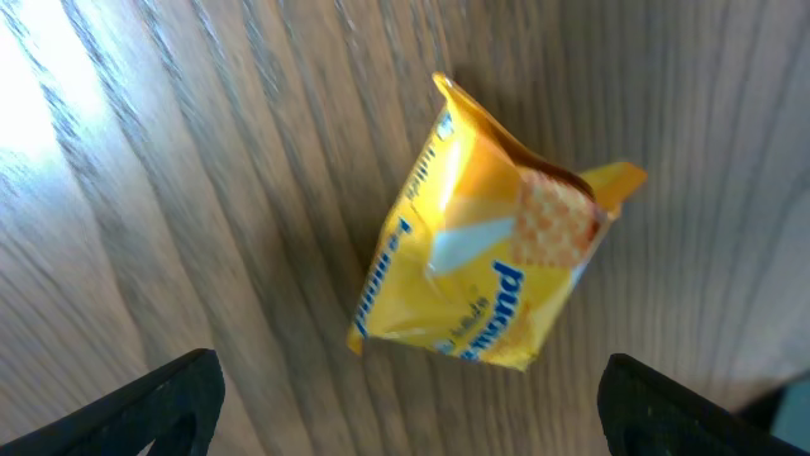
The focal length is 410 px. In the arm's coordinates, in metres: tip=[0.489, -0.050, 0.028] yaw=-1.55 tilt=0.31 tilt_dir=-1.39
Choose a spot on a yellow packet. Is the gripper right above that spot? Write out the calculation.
Yellow packet: at (499, 221)
Spot straight below the gripper: (388, 336)
Offset right in the image ≈ 0.026 m
Offset up in the image ≈ 0.031 m
Image right, in the arm's axes = (cos(yaw), sin(yaw)) = (cos(-1.55), sin(-1.55)) = (0.021, -1.000)
Image up, in the arm's axes = (-sin(yaw), cos(yaw)) = (1.000, 0.021)
Move = offset right · image right + offset up · image up = 0.026 · (0.021, -1.000) + 0.031 · (1.000, 0.021) = (0.032, -0.025) m
Target = tip + move = (0.489, -0.050) + (0.032, -0.025) = (0.521, -0.075) m
Length of the move = √(0.032² + (-0.025)²) = 0.041 m
Lined up (within 0.02 m)? 0.041 ≥ 0.02, so no
